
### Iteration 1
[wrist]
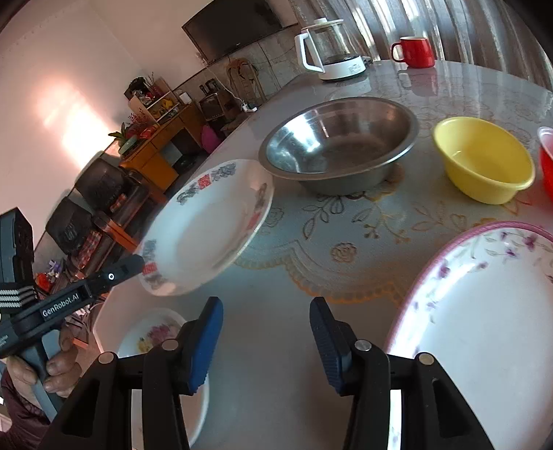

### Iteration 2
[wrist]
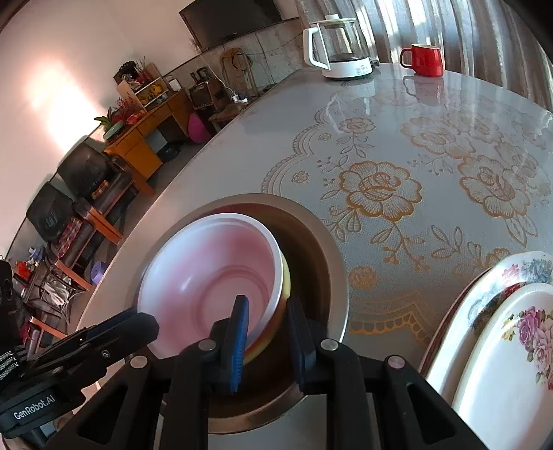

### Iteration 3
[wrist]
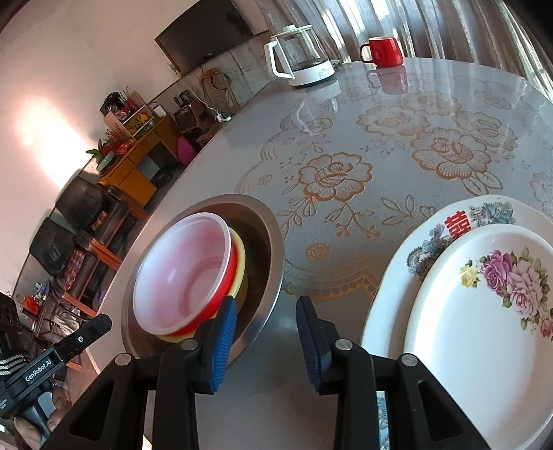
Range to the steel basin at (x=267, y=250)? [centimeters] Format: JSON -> {"answer_cm": 16.0}
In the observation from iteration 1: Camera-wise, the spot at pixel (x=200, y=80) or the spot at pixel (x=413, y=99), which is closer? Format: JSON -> {"answer": "spot at pixel (x=413, y=99)"}
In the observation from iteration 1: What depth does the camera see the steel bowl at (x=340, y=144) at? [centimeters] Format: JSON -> {"answer_cm": 27.3}
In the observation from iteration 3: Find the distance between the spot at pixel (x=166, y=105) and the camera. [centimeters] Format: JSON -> {"answer_cm": 235.2}
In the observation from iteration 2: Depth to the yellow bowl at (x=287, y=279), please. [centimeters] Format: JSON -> {"answer_cm": 12.5}
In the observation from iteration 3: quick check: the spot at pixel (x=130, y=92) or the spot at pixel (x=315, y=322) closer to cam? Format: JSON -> {"answer": "spot at pixel (x=315, y=322)"}
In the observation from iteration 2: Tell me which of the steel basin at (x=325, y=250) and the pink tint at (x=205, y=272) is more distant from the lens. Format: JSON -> {"answer": "pink tint"}
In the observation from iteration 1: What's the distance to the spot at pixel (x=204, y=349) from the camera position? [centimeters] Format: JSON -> {"answer_cm": 7.7}
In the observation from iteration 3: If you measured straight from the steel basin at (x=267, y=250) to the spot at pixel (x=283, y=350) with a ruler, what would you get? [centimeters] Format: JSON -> {"answer_cm": 7.7}
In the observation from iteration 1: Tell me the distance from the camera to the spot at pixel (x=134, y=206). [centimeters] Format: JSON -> {"answer_cm": 219.4}
